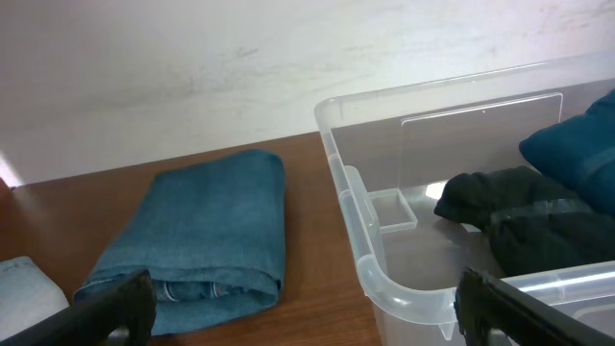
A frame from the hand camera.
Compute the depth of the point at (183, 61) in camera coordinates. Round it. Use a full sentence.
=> The range from the camera to the point at (183, 61) is 55 cm.
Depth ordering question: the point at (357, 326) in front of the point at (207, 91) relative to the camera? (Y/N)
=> Y.
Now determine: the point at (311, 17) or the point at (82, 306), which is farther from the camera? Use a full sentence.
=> Looking at the point at (311, 17) and the point at (82, 306), the one further back is the point at (311, 17).
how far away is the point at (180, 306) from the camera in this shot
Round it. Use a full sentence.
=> From the viewpoint of this photo, the point at (180, 306) is 28 cm away.
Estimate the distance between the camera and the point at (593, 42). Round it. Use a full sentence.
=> The camera is separated from the point at (593, 42) by 59 cm.
